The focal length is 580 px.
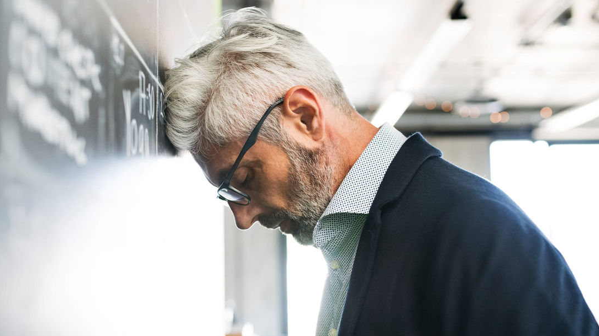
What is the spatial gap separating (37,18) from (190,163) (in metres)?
1.08

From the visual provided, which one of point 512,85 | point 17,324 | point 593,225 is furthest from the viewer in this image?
point 593,225

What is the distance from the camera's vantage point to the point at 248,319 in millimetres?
8919

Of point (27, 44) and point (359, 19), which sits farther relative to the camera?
point (359, 19)

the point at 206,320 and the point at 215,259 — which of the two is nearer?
the point at 206,320

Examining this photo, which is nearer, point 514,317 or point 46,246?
point 46,246

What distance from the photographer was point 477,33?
5.51 metres

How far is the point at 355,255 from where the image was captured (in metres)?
1.06

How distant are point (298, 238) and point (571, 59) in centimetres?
594

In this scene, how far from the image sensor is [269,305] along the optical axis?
8953 millimetres

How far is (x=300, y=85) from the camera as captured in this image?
1167mm

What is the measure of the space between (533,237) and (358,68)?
579 centimetres

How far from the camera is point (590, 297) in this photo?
9222 mm

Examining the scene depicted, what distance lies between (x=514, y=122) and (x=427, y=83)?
2417 mm

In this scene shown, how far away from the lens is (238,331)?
5.65m

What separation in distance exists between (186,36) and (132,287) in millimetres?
803

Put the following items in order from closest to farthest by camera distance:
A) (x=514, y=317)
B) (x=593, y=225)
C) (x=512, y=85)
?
(x=514, y=317), (x=512, y=85), (x=593, y=225)

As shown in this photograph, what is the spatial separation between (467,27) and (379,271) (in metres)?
3.44

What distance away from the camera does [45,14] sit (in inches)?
16.9

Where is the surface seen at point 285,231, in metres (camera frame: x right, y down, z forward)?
(-0.03, 0.15, 1.38)

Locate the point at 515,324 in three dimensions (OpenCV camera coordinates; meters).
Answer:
(0.31, 0.23, 0.85)

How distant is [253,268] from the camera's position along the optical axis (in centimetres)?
898

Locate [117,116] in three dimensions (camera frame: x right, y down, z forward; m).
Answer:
(-0.22, -0.06, 0.69)
